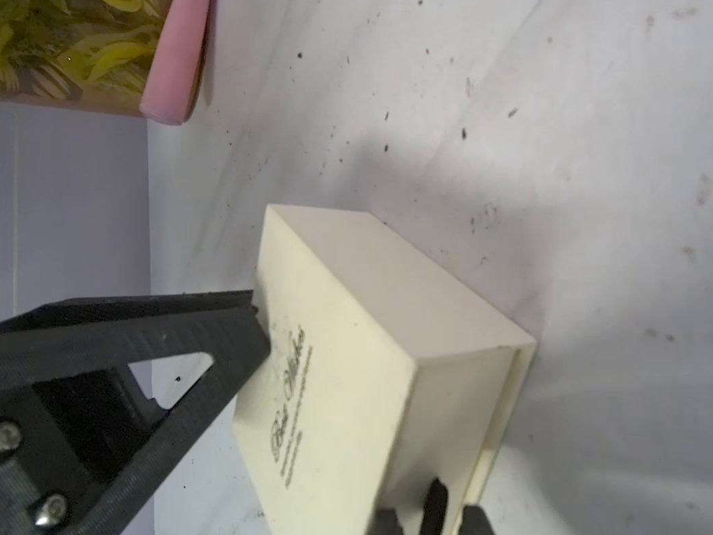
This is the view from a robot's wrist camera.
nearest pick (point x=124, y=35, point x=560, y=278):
point x=560, y=278
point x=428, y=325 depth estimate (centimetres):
9.4
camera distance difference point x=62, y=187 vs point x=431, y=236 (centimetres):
43.0
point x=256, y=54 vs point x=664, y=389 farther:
point x=256, y=54
